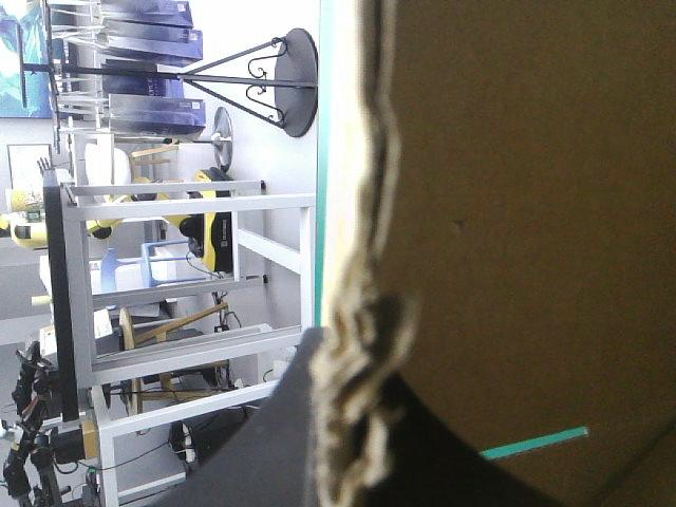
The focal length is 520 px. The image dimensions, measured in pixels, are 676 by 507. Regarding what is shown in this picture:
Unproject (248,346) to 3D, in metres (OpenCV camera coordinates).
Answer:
(-0.354, 0.496, 2.169)

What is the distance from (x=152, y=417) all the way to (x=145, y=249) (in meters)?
2.449

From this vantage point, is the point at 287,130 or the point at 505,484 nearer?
the point at 505,484

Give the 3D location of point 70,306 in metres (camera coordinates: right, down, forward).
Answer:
(-0.794, 0.240, 1.588)

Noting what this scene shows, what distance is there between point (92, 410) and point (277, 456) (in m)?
2.046

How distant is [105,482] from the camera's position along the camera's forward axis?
1803mm

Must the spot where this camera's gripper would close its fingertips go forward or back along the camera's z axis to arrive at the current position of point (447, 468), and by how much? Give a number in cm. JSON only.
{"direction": "back", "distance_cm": 5.5}

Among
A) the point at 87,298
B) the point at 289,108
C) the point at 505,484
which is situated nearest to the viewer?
the point at 505,484

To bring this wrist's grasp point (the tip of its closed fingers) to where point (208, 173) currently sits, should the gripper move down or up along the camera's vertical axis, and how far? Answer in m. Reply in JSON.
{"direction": "up", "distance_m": 0.384}

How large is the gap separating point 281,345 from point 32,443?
0.970 meters

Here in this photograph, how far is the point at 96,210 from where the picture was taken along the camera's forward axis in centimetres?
170.8

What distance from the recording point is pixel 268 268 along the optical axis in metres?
2.920

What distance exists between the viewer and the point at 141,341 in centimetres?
333.6

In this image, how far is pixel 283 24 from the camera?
2352mm

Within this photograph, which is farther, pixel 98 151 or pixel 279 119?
pixel 98 151

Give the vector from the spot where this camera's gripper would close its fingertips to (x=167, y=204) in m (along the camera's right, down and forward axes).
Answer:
(-0.586, -0.113, 1.718)

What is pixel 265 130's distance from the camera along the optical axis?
2.735 metres

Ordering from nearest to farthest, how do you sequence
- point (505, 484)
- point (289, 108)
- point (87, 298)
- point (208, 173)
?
point (505, 484), point (87, 298), point (289, 108), point (208, 173)

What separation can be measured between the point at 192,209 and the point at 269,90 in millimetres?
937

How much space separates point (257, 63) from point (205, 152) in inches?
55.15

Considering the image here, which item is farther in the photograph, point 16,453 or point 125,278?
point 125,278

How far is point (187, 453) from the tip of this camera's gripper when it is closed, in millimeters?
2554

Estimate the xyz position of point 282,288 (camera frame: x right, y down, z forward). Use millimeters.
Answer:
(-271, 323, 2741)

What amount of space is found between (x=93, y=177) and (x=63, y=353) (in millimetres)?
2295

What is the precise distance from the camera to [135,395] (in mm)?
3174

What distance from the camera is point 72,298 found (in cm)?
162.7

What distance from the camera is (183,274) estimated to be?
3.961m
